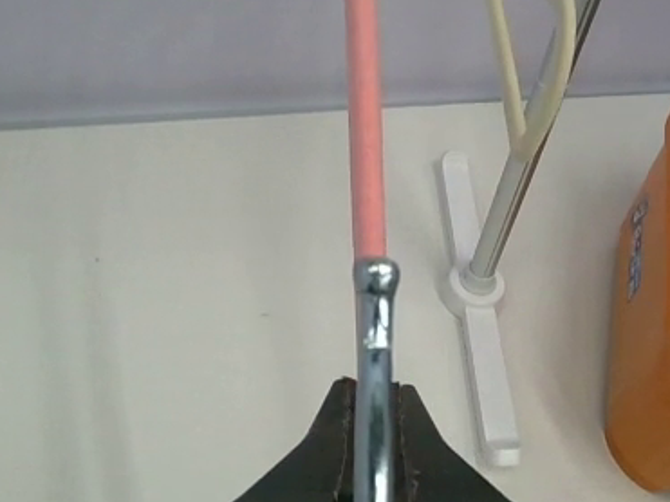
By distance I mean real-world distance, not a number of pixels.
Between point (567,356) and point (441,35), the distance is 41 centimetres.
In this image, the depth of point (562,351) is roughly 65 centimetres.
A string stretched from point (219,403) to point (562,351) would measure 32 centimetres.
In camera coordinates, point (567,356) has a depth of 65 centimetres.
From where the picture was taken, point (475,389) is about 60 centimetres away.
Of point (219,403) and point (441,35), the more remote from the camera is point (441,35).
